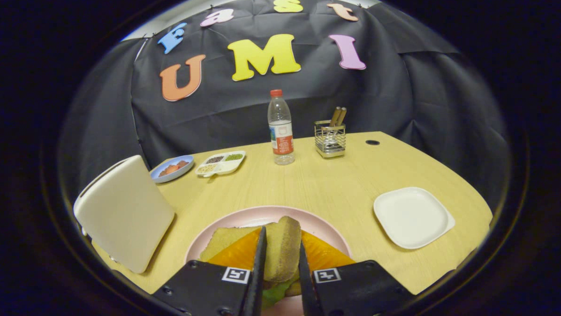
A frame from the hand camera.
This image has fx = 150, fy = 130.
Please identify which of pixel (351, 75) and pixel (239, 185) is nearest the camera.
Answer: pixel (239, 185)
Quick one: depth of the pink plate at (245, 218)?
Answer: 22.2 cm
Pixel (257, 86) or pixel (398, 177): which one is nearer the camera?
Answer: pixel (398, 177)
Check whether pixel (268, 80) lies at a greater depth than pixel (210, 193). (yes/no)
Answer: yes
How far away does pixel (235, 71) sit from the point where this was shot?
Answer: 63.4 cm
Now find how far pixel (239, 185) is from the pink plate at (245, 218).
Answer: 15.1 cm
